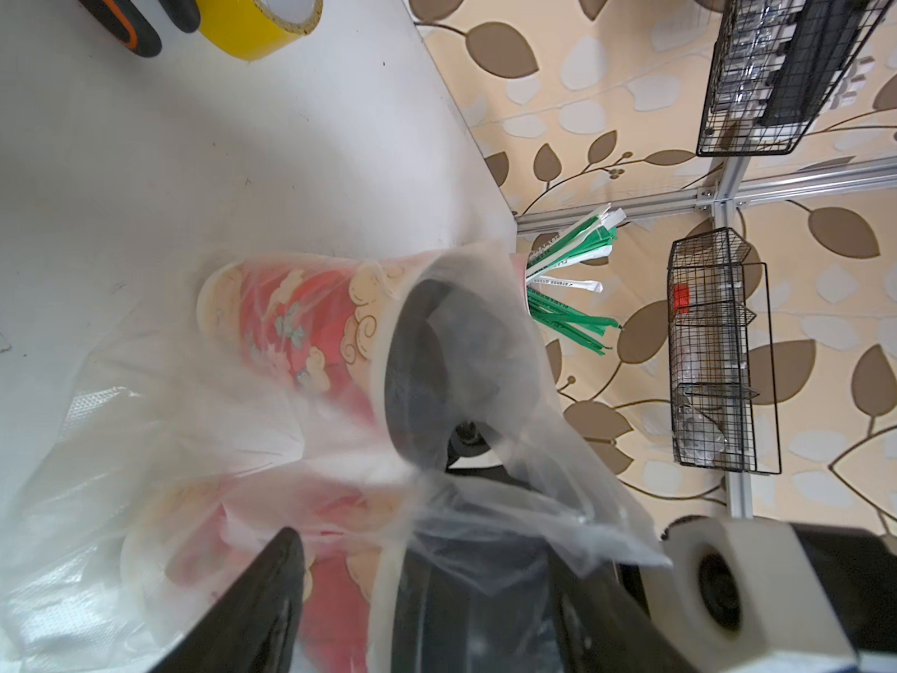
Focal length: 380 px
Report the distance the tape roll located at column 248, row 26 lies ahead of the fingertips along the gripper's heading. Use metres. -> 0.222 metres.
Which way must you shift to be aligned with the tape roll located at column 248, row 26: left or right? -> Left.
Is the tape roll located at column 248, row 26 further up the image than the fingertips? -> Yes.
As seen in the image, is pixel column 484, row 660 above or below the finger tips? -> Below.
